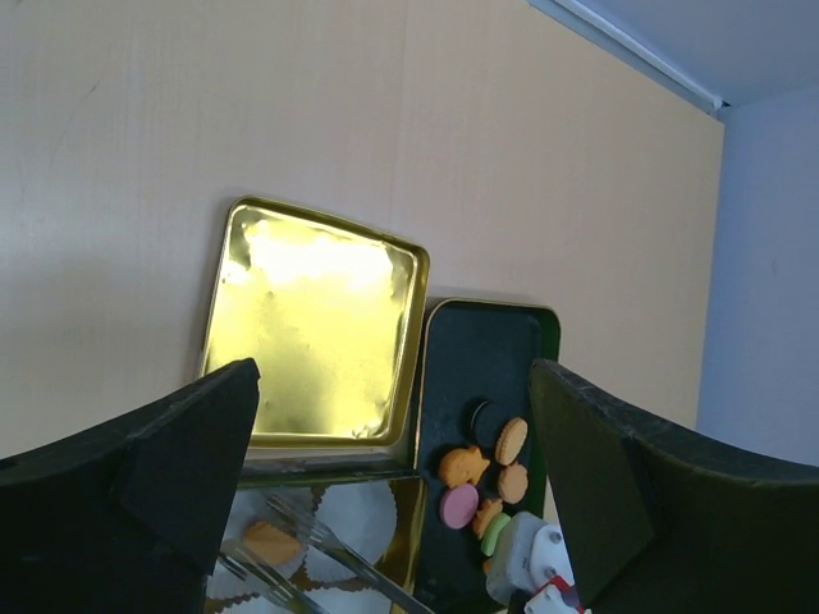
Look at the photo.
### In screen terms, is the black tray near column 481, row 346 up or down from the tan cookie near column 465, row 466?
up

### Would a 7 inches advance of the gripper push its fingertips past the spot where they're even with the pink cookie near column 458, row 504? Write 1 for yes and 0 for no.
1

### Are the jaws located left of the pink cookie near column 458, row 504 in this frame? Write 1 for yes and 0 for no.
1

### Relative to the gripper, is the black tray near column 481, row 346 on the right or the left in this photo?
right

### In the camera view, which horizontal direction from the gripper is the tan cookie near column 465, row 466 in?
right

